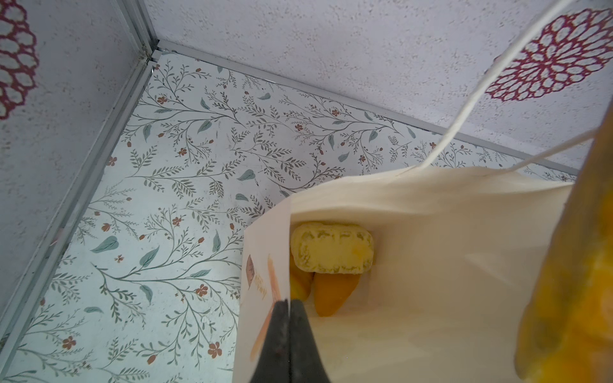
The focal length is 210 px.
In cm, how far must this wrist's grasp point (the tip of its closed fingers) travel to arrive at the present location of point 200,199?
30.2

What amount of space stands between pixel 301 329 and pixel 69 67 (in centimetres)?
47.5

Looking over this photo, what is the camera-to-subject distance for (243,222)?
0.36 metres

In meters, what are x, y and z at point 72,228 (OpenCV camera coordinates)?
(-0.317, 0.053, 0.314)

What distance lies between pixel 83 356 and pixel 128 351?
51mm

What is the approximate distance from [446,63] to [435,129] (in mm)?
143

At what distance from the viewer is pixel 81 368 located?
268mm

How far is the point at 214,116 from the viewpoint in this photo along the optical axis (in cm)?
40.8

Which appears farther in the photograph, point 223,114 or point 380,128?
point 380,128

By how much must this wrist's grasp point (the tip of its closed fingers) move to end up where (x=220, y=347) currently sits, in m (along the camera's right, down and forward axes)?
(-0.094, 0.156, 0.206)

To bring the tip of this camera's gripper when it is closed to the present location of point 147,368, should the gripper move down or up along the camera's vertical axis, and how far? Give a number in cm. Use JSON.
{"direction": "down", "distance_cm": 16.7}

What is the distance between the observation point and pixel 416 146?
0.48 m

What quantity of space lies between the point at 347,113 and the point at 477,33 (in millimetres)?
236

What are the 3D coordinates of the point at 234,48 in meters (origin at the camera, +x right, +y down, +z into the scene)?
(-0.115, -0.278, 0.451)

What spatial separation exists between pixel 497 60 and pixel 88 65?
702mm

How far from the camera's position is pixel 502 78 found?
0.41 meters

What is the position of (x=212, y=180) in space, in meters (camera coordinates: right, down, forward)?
(-0.131, -0.015, 0.370)

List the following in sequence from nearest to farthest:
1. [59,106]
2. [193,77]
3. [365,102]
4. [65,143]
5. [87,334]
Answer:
[87,334]
[59,106]
[65,143]
[193,77]
[365,102]

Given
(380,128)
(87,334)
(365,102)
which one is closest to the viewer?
(87,334)

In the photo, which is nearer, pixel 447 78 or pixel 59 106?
pixel 59 106

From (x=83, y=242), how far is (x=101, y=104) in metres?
0.24

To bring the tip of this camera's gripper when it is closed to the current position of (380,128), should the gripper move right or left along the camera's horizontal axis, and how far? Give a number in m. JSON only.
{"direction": "right", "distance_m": 0.202}

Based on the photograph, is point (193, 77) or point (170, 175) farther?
point (193, 77)

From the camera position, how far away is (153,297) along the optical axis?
0.996ft

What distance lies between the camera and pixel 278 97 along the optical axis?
0.45 m

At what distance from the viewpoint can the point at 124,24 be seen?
40.9cm

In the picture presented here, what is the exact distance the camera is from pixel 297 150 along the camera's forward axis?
41.8 centimetres
